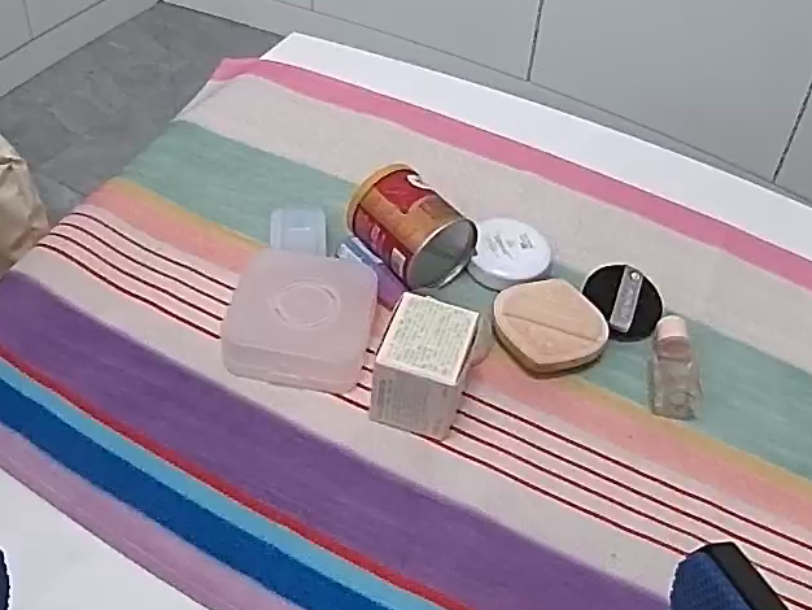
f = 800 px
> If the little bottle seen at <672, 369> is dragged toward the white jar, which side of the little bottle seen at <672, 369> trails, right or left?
right
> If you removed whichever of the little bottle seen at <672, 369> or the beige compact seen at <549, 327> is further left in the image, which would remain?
the little bottle
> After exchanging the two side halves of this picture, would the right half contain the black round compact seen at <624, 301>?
no
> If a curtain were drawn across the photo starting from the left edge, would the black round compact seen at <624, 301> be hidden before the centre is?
no
